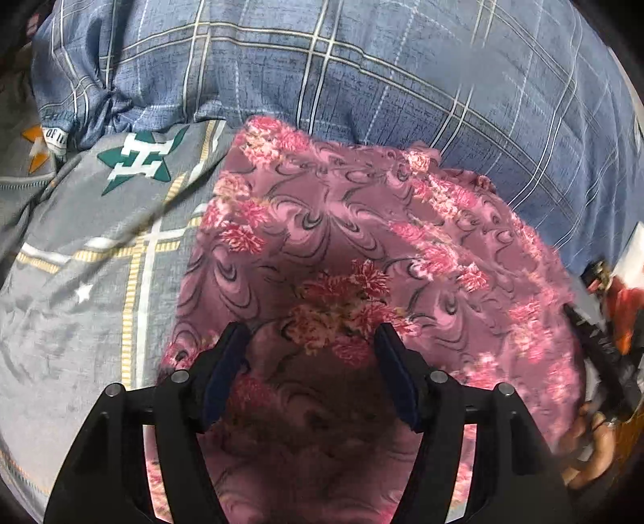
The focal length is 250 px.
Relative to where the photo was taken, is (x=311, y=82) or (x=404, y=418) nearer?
(x=404, y=418)

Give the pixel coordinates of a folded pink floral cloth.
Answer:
(342, 226)

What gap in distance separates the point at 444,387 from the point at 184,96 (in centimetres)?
30.1

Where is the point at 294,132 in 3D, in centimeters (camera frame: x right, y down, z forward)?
(-1.5, -11.4, 19.3)

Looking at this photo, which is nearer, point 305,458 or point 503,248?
point 305,458

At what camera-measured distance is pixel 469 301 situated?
140 millimetres

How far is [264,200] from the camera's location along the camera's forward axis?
15.2cm

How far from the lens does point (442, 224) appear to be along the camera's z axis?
0.173m

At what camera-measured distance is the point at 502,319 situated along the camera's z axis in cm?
14.0

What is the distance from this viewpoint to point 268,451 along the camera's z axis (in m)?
0.090

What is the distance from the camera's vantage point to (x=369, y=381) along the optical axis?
10.8 cm

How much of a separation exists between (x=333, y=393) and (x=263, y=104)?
9.86 inches

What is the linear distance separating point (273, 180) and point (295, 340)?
106mm

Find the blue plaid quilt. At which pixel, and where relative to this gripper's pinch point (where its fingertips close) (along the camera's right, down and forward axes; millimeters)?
(403, 81), offset (92, -220, 57)

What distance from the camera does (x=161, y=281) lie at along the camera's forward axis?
0.447ft

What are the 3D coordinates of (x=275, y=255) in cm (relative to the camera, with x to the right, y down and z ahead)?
(-2.0, -0.5, 13.5)

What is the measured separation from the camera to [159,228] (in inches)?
5.96

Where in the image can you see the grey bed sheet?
[81,302]

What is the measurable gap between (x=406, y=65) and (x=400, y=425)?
11.50 inches

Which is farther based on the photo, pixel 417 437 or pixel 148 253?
pixel 148 253
